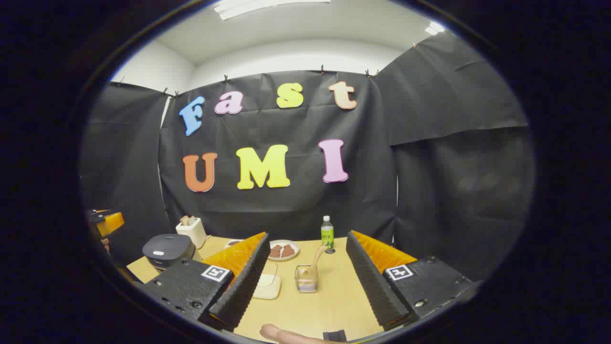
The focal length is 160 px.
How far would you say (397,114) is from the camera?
0.869 metres

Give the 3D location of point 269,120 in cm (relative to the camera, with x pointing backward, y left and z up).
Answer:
(-102.0, 26.8, 45.1)

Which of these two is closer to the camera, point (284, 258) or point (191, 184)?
point (284, 258)

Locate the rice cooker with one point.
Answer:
(167, 249)

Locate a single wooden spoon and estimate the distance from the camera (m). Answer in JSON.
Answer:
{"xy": [317, 256], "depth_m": 0.487}

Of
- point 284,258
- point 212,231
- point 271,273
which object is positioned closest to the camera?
point 271,273

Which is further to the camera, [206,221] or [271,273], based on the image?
[206,221]

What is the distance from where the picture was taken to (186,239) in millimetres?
428

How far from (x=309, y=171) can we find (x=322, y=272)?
0.684m

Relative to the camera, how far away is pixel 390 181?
969 millimetres

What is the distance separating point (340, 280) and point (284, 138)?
0.991 meters

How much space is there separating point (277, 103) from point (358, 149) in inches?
28.07

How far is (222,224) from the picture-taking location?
3.042ft

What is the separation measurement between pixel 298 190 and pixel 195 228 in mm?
717

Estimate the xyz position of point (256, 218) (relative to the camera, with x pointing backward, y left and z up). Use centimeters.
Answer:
(-96.4, 34.7, -33.5)

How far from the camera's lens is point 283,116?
1.023 meters

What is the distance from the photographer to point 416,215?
0.765 metres

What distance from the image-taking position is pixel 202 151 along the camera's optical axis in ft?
3.119

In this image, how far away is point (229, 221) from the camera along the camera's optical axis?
3.079 feet
